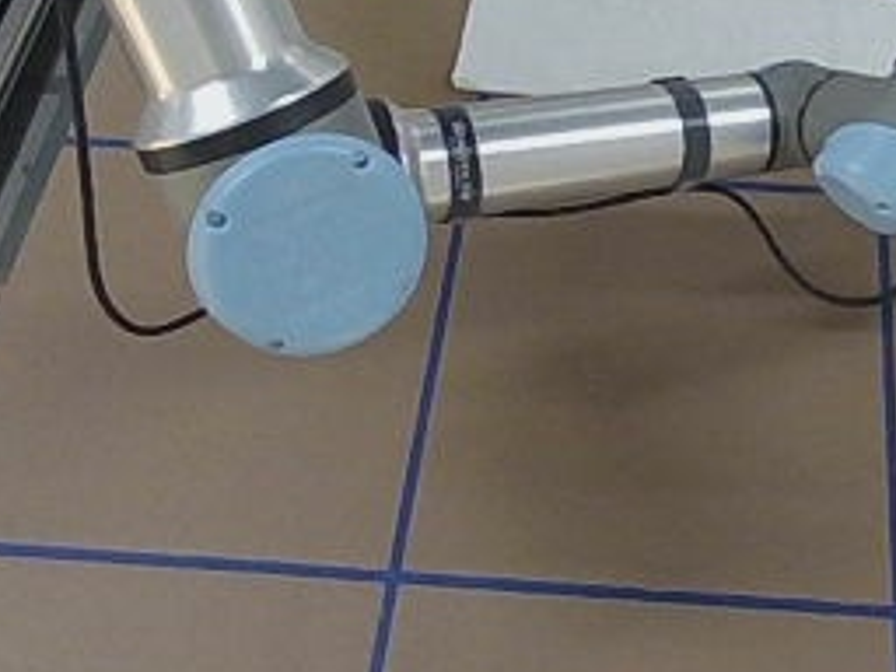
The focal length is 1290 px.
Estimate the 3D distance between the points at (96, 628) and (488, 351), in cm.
37.6
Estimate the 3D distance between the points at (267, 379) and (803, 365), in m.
0.47
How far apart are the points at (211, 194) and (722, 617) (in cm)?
57.0
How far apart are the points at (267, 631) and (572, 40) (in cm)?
64.8
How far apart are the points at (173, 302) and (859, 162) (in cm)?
67.5
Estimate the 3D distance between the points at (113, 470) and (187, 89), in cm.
56.7
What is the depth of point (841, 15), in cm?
136.6
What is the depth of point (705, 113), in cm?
89.1
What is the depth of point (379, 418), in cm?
110.2
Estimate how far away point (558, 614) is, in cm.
100.6
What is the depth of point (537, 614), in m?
1.01
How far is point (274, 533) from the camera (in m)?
1.04
